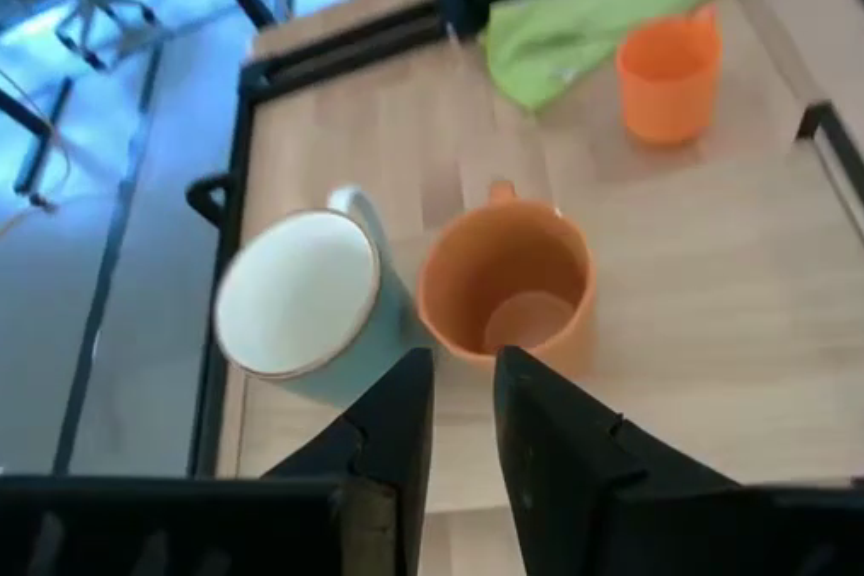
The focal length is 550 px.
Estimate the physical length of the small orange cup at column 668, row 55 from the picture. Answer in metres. 0.113m
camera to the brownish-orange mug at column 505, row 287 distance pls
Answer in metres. 0.336m
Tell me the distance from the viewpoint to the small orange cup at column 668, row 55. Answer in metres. 0.508m
